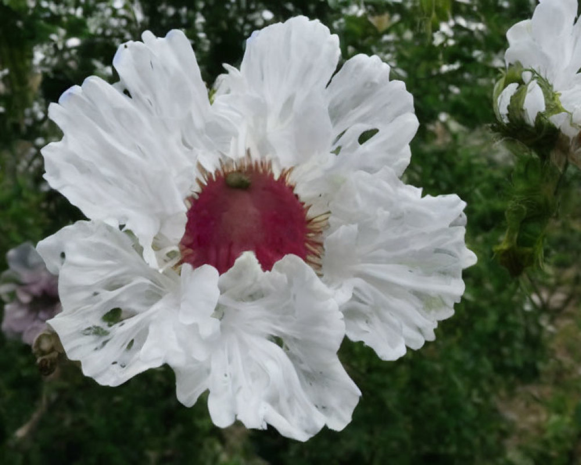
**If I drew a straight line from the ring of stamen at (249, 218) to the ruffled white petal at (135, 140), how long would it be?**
3.2 cm.

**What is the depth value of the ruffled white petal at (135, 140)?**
22.3 cm.

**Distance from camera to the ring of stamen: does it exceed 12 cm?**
Yes.

